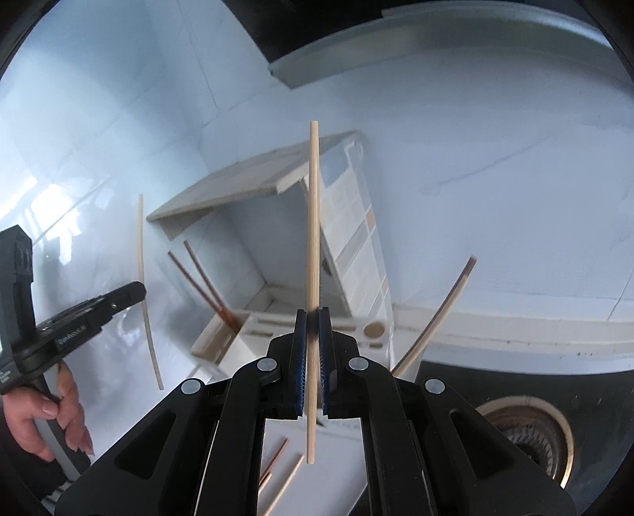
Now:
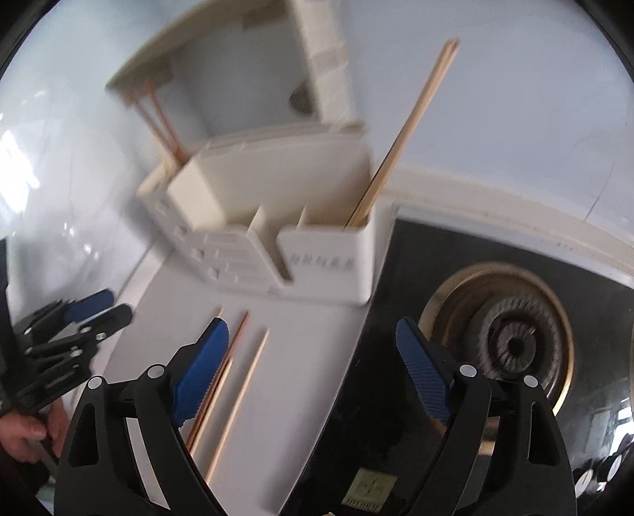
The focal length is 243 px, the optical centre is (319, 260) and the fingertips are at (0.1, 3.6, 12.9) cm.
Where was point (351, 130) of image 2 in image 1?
[374, 332]
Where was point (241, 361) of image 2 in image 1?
[278, 477]
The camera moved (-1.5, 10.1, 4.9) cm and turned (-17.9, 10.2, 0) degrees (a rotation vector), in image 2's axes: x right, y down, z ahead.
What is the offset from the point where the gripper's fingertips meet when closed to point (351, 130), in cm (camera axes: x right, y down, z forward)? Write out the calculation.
Same point in image 1: (374, 332)
Lens distortion: too large to triangulate
Depth by eye ≈ 16.7 cm
Right of the camera ≈ 2.5 cm
Down from the camera ≈ -10.1 cm
Offset = (right, down, depth) - fingertips = (2.5, -10.1, 16.7) - (0.1, 3.6, 12.9) = (2.4, -13.7, 3.8) cm
Between the fingers? no
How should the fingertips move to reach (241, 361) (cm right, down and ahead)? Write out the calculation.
Same point in image 1: (278, 477)
Lens distortion: too large to triangulate
Depth by eye ≈ 25.2 cm
Right of the camera ≈ -8.9 cm
Down from the camera ≈ 11.6 cm
Offset = (right, down, depth) - fingertips = (-8.9, 11.6, 25.2) - (0.1, 3.6, 12.9) = (-9.0, 8.0, 12.3) cm
Between the fingers? no
